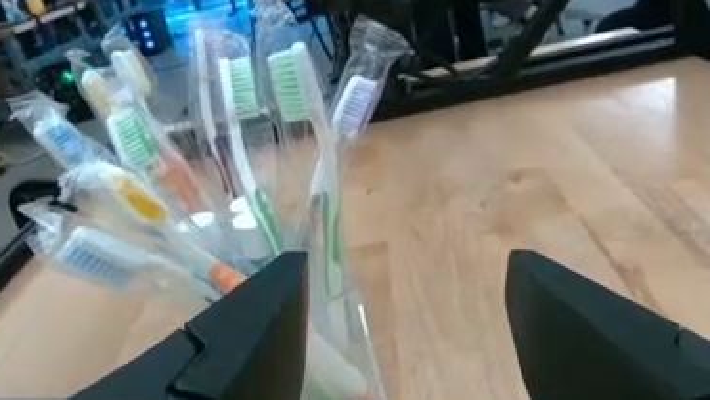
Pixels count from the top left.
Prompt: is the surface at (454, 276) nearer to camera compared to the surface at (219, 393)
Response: no

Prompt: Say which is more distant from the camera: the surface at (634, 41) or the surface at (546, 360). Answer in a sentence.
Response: In this photo, of the surface at (634, 41) and the surface at (546, 360), the more distant one is the surface at (634, 41).

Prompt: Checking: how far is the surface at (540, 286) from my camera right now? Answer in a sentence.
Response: The picture puts the surface at (540, 286) at a depth of 9.2 centimetres.

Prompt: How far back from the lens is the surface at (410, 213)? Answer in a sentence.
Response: Measured from the camera, the surface at (410, 213) is 51.6 centimetres away.

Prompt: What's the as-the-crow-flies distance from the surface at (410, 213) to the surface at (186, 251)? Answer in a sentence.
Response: The segment joining the surface at (410, 213) and the surface at (186, 251) has a length of 30.1 centimetres.

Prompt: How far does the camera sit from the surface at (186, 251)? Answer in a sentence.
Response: From the lens, the surface at (186, 251) is about 23.5 centimetres away.

